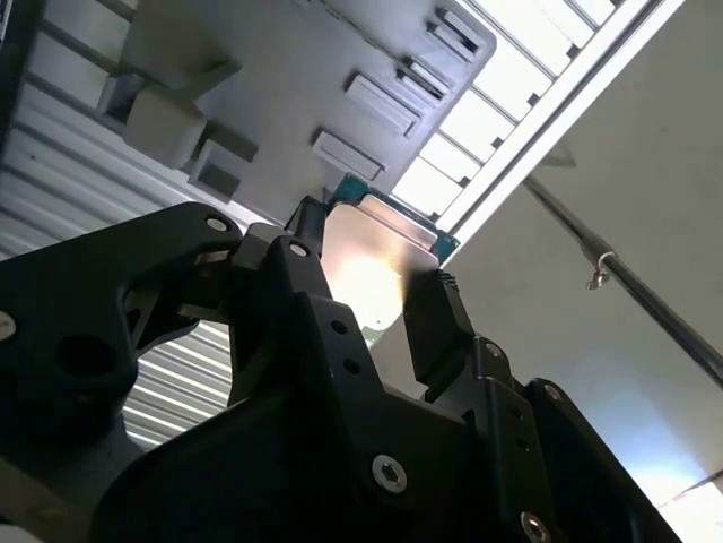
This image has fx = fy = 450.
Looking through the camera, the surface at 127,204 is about 37.2 centimeters away.
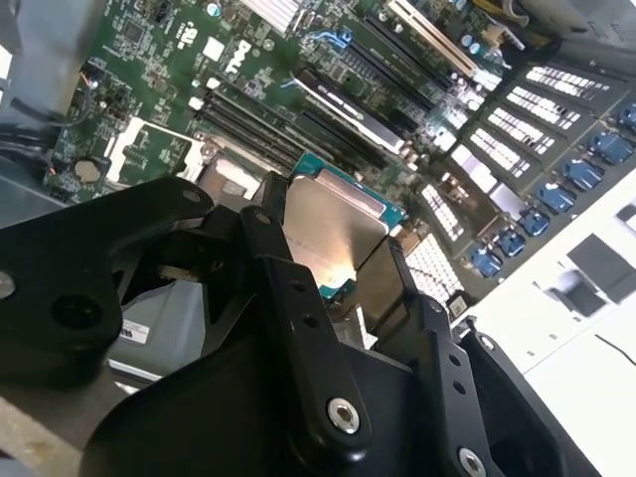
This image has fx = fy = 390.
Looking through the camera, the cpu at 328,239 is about 14.6 centimeters away.
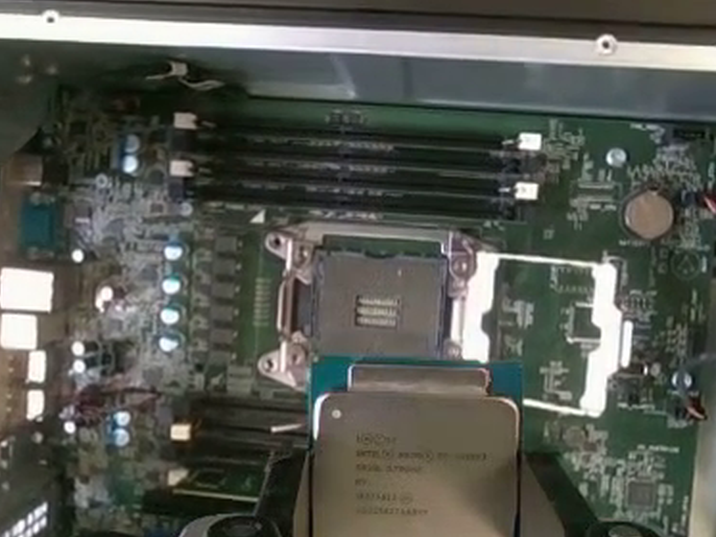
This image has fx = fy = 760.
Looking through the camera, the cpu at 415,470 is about 16.1 centimeters away.
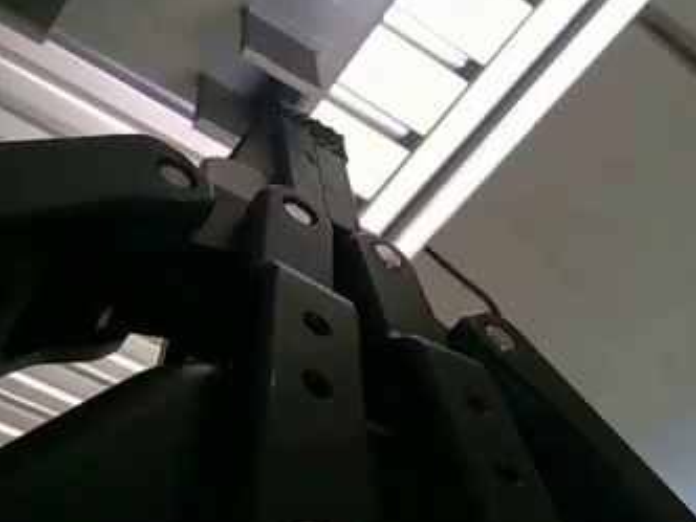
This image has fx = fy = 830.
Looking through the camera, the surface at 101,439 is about 7.4 centimeters away.
